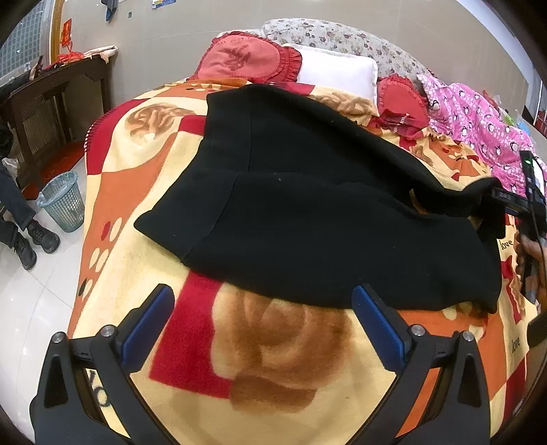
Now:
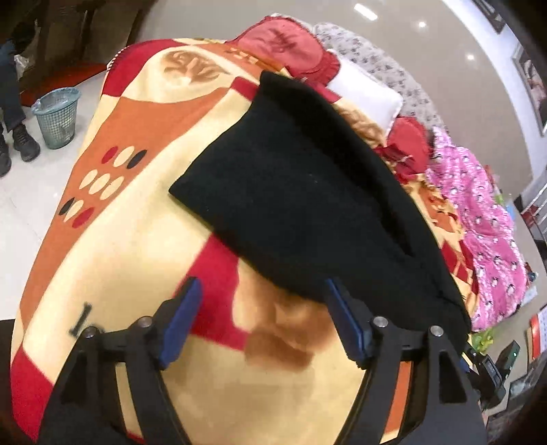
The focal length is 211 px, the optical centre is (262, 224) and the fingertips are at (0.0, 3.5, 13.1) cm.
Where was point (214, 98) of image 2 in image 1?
[166, 148]
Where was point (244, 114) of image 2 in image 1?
[198, 150]
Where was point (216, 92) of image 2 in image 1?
[170, 139]
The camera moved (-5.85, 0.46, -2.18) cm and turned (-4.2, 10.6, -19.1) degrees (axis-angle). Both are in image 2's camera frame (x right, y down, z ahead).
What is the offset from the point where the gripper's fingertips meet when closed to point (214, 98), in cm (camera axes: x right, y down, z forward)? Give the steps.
Match in image 1: (166, 148)
Lens distortion: noticeable, but triangulation still works here
Without the rotation = (166, 148) rotated by (4.2, -10.6, 19.1) degrees = (149, 83)
Disparity in x = 149 - 214 = -65 px
Pixels from centre = 149 - 262 = -113 px
Depth = (focal length · move right - pixels from centre · move ahead) / disparity = (211 · (-5.85) - (-113) · (-2.18)) / (-65) = (-1234.35 - 246.34) / (-65) = -1480.69 / (-65) = 22.8 cm
Right of the camera ≈ -6.1 cm
Down from the camera ≈ -15.9 cm
Offset = (right, down, depth) - fingertips = (-6.1, -15.9, 22.8) - (0.0, 3.5, 13.1) = (-6.1, -19.4, 9.7) cm
Would closing now pinch that exact spot? no
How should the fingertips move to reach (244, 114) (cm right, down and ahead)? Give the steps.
Match in image 1: (198, 150)
Lens distortion: noticeable, but triangulation still works here
Without the rotation = (198, 150) rotated by (4.2, -10.6, 19.1) degrees = (184, 101)
Disparity in x = 184 - 244 = -60 px
Pixels from centre = 184 - 262 = -78 px
Depth = (focal length · move right - pixels from centre · move ahead) / disparity = (211 · (-5.85) - (-78) · (-2.18)) / (-60) = (-1234.35 - 170.04) / (-60) = -1404.39 / (-60) = 23.4 cm
Right of the camera ≈ -2.2 cm
Down from the camera ≈ -13.5 cm
Offset = (right, down, depth) - fingertips = (-2.2, -13.5, 23.4) - (0.0, 3.5, 13.1) = (-2.2, -17.0, 10.3) cm
Would closing now pinch that exact spot? no
